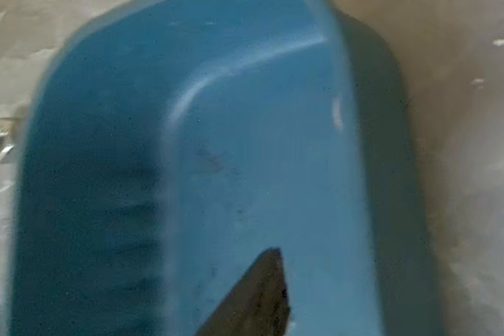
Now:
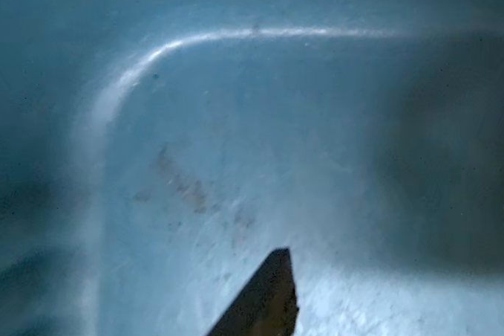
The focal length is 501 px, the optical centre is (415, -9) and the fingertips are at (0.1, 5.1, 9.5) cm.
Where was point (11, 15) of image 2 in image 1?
[116, 74]
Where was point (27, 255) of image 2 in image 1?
[144, 202]
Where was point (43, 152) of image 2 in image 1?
[146, 154]
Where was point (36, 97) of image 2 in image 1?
[140, 123]
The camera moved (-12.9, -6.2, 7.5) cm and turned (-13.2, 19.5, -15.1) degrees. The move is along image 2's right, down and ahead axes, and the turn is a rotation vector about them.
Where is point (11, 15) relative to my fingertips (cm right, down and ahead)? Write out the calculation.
Same point in image 1: (116, 74)
Lens distortion: small
Corrected for the turn = (116, 74) rotated by (13.2, -19.5, 15.1) degrees = (-191, -171)
Disparity in x = -191 − 11 = -202 px
Pixels from centre = -191 − 415 = -606 px
Depth = (focal length × move right − pixels from centre × move ahead) ÷ disparity = (501 × (-12.9) − (-606) × 7.5) ÷ (-202) = (-6462.9 − (-4545)) ÷ (-202) = -1917.9 ÷ (-202) = 9.5 cm
Right of the camera = (x − centre x) × depth ÷ focal length = (11 − 415) × 9.5 ÷ 501 = -7.7 cm
Down from the camera = (y − centre y) × depth ÷ focal length = (15 − (-9)) × 9.5 ÷ 501 = 0.5 cm
From the fingertips = (right, down, depth) − fingertips = (-7.7, 0.5, 9.5) − (0.1, 5.1, 9.5) = (-7.8, -4.6, 0.0) cm
Between the fingers? no
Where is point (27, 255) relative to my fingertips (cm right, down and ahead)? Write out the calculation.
Same point in image 1: (144, 202)
Lens distortion: small
Corrected for the turn = (144, 202) rotated by (13.2, -19.5, 15.1) degrees = (-157, 0)
Disparity in y = 0 − 255 = -255 px
Pixels from centre = 0 − (-9) = 9 px
Depth = (focal length × move down − pixels from centre × move ahead) ÷ disparity = (501 × (-6.2) − 9 × 7.5) ÷ (-255) = (-3106.2 − 67.5) ÷ (-255) = -3173.7 ÷ (-255) = 12.4 cm
Right of the camera ≈ -9.6 cm
Down from the camera ≈ 6.2 cm
From the fingertips = (right, down, depth) − fingertips = (-9.6, 6.2, 12.4) − (0.1, 5.1, 9.5) = (-9.7, 1.1, 2.9) cm
Between the fingers? no
